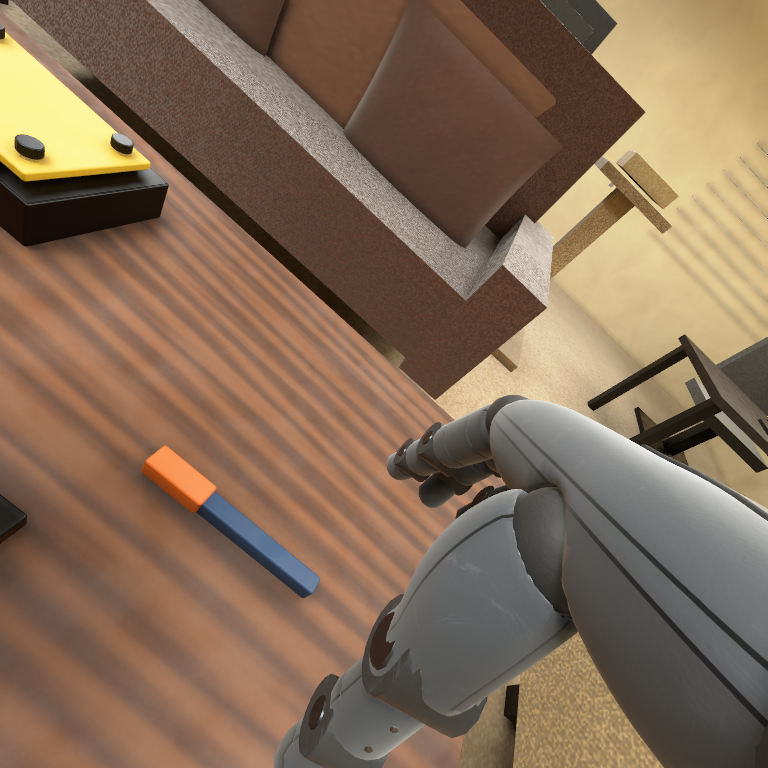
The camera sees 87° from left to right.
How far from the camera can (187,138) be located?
128.4cm

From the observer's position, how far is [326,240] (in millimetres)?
1291

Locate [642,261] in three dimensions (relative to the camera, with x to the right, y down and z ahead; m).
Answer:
(2.771, -1.313, 4.310)

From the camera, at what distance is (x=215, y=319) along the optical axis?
14.71 inches

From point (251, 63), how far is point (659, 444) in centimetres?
379.4

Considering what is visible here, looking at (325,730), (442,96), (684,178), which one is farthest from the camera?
(684,178)

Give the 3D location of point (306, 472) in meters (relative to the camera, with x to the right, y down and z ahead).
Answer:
(-0.065, 0.074, 0.337)

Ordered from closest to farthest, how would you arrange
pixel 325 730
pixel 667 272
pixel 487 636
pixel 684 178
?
pixel 487 636 < pixel 325 730 < pixel 684 178 < pixel 667 272

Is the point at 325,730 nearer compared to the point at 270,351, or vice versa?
the point at 325,730

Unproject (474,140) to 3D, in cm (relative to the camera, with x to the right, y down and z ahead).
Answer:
(28.9, -77.7, 128.2)

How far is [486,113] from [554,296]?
3444 mm

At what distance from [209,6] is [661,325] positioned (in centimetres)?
495.4

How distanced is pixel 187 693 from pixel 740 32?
5.25m

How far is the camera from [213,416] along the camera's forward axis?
0.32 meters

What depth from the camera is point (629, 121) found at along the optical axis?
4.999 feet

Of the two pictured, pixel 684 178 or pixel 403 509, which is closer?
pixel 403 509

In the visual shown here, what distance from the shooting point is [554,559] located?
0.07 m

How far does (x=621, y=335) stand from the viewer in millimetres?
4761

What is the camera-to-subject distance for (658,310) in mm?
4491

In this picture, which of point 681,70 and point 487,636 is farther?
point 681,70

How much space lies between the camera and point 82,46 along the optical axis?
1.25 meters

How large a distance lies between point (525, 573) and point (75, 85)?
0.64m
